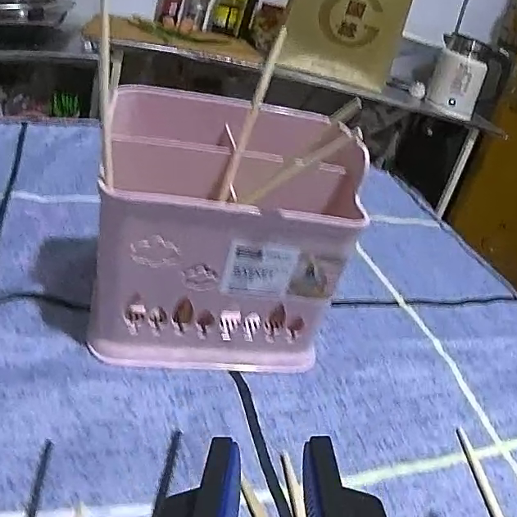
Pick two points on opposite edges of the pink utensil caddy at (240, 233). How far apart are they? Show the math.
Actual size ≈ 13.8 cm
Edge pixels: (99, 223), (355, 242)
Apparent size = √((355 − 99)² + (242 − 223)²) = 257 px
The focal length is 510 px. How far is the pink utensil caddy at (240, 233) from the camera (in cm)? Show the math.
Depth = focal length × actual size ÷ apparent size = 510 × 13.8 ÷ 257 = 27.4 cm
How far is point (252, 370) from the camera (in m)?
0.315
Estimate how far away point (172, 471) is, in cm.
24.5
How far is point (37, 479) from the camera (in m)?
0.217
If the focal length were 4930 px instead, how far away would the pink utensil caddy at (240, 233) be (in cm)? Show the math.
Depth = focal length × actual size ÷ apparent size = 4930 × 13.8 ÷ 257 = 264.7 cm
